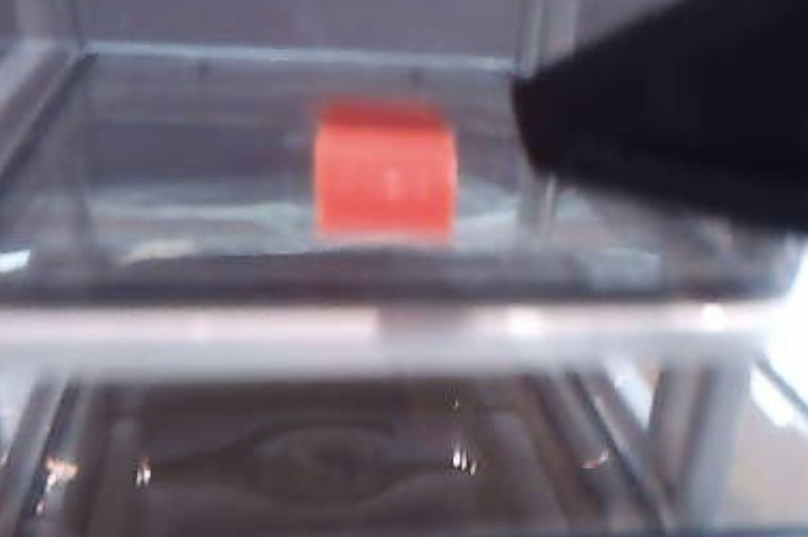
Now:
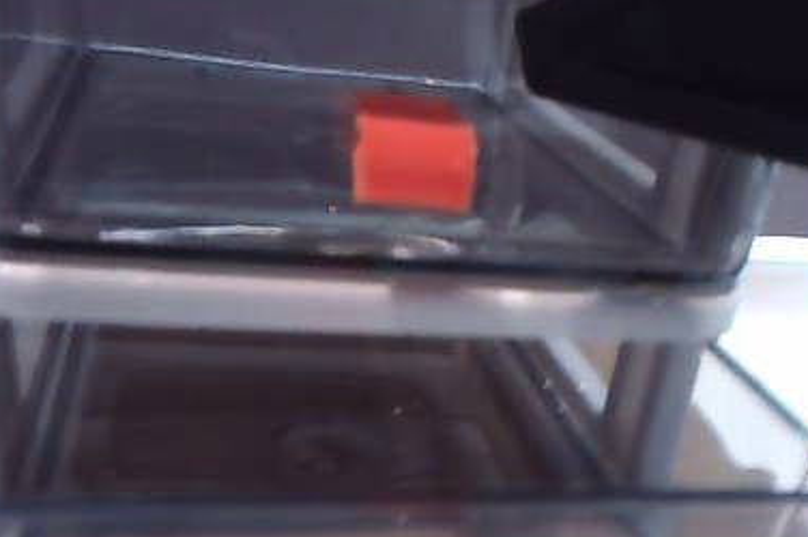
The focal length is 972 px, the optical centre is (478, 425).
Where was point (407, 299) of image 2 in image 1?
[396, 333]
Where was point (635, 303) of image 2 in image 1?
[665, 320]
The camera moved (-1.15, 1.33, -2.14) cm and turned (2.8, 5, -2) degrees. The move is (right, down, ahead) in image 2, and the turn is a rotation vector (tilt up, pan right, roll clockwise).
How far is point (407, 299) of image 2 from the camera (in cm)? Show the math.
Match in image 1: (396, 333)
Lens distortion: small
Without the rotation = (396, 333) rotated by (-2.8, -5, 2) degrees = (313, 376)
Disparity in x = 313 - 407 = -94 px
Pixels from centre = 313 - 478 = -165 px
Depth = (focal length * move right - pixels from centre * move ahead) / disparity = (972 * (-1.15) - (-165) * (-2.14)) / (-94) = (-1117.8 - 353.1) / (-94) = -1470.9 / (-94) = 15.6 cm
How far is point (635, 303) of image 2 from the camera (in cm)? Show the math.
Match in image 1: (665, 320)
Lens distortion: small
Without the rotation = (665, 320) rotated by (-2.8, -5, 2) degrees = (580, 374)
Disparity in y = 374 - 303 = 71 px
Pixels from centre = 374 - 425 = -51 px
Depth = (focal length * move down - pixels from centre * move ahead) / disparity = (972 * 1.33 - (-51) * (-2.14)) / 71 = (1292.76 - 109.14) / 71 = 1183.62 / 71 = 16.7 cm
